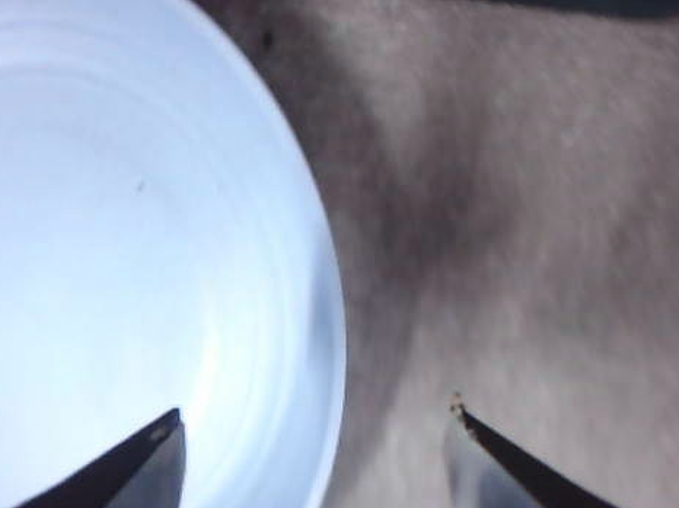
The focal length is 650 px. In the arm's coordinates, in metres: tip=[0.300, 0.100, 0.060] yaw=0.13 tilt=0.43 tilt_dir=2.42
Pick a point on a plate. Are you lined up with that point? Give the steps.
Plate: at (89, 249)
Where the gripper would land: (374, 403)
Gap right in the picture ~ -0.083 m
Gap up in the picture ~ 0.040 m
Picture right, in the arm's axes = (cos(yaw), sin(yaw)) = (cos(0.13), sin(0.13)) = (0.992, 0.130)
Picture up, in the arm's axes = (-sin(yaw), cos(yaw)) = (-0.130, 0.992)
Move = gap right * picture right + gap up * picture up = -0.083 * (0.992, 0.130) + 0.040 * (-0.130, 0.992) = (-0.088, 0.029) m
New position = tip + move = (0.300, 0.100) + (-0.088, 0.029) = (0.212, 0.129) m
Length of the move = sqrt((-0.088)**2 + 0.029**2) = 0.093 m
Lined up (within 0.02 m)? 0.093 >= 0.02, so no
